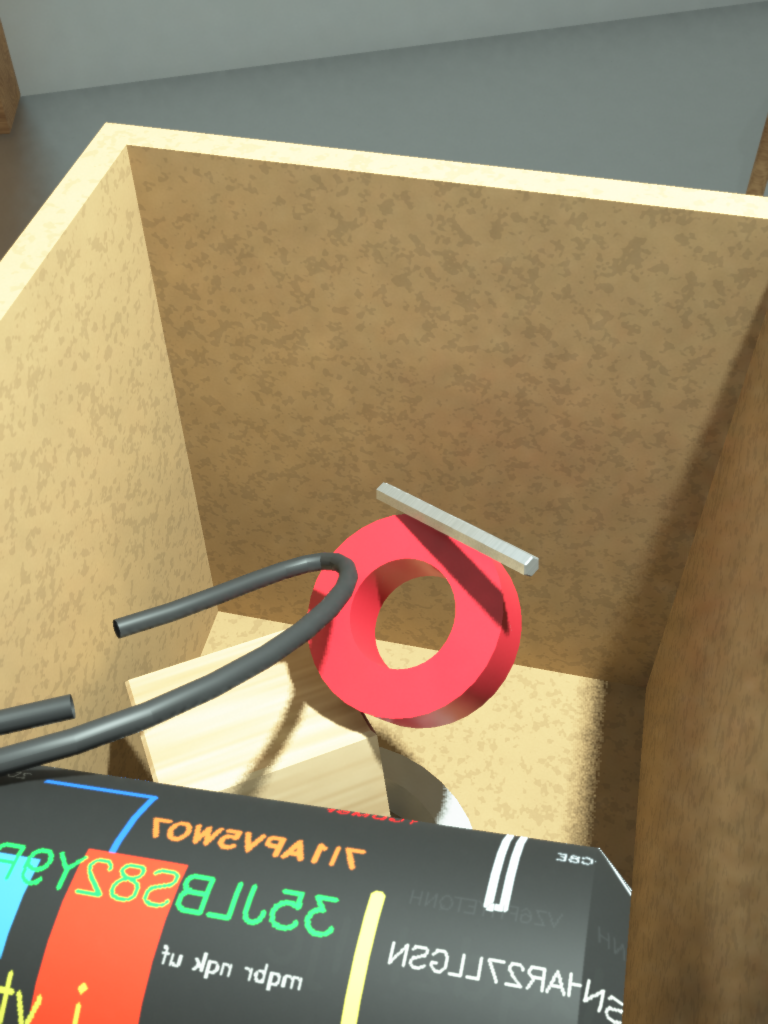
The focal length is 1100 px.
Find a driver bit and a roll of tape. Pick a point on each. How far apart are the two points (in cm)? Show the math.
Driver bit: pixel (459, 530), depth ≈ 29.7 cm
Roll of tape: pixel (465, 651), depth ≈ 29.9 cm
Gap in the image plane ≈ 3.3 cm
Depth gap = 29.9 − 29.7 = 0.2 cm
Total distance = √(gap in the image plane² + depth gap²) = √(3.3² + 0.2²) = 3.3 cm
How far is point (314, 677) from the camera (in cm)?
33.5
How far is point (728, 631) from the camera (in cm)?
27.8
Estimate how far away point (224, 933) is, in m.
0.169
